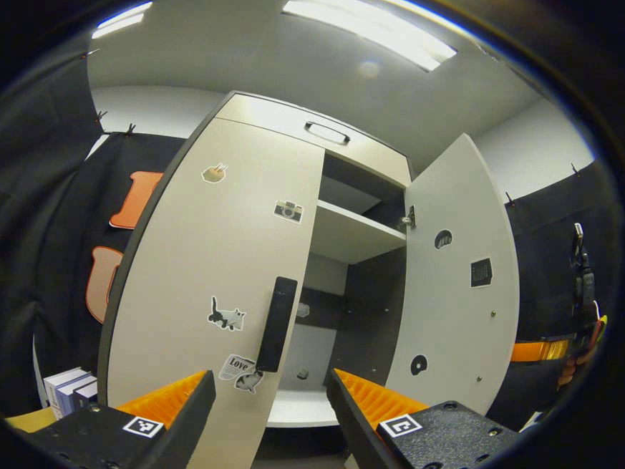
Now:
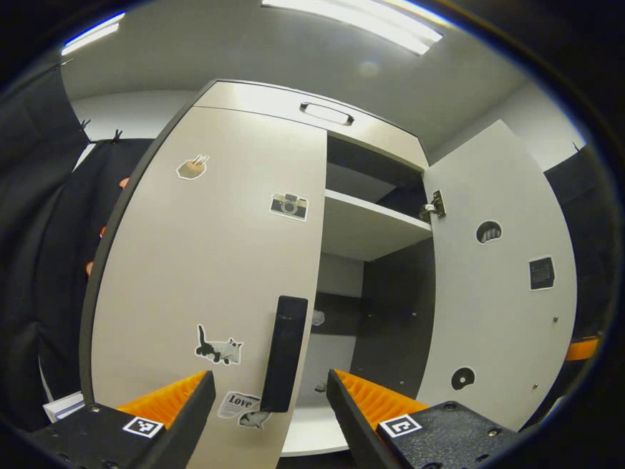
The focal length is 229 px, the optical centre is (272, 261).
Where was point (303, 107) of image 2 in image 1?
[307, 126]
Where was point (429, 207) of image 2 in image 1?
[405, 219]
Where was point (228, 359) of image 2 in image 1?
[233, 325]
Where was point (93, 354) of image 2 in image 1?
[116, 320]
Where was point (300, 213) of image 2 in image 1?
[296, 217]
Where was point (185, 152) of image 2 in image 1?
[208, 158]
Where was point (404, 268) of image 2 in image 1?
[381, 271]
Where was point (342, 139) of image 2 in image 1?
[337, 158]
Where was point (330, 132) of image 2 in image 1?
[327, 151]
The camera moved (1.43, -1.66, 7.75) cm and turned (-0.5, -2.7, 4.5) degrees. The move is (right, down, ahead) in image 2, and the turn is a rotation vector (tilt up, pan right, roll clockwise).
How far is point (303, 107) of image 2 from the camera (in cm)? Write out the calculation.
Match in image 1: (307, 126)
Lens distortion: too large to triangulate
Depth ≈ 35.5 cm
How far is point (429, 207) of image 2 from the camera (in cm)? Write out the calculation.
Match in image 1: (405, 219)
Lens distortion: too large to triangulate
Depth ≈ 33.6 cm
